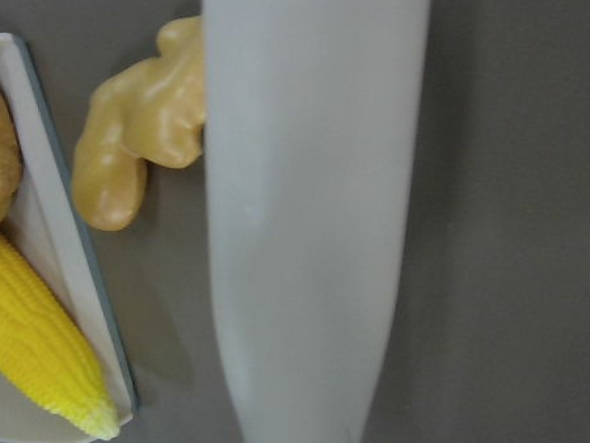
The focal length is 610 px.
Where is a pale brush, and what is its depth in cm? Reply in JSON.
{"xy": [319, 212], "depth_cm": 12.2}
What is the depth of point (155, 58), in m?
0.245
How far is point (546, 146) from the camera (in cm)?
18.6
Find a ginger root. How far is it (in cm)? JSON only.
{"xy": [140, 140], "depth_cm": 24.7}
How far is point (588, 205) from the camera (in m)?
0.185
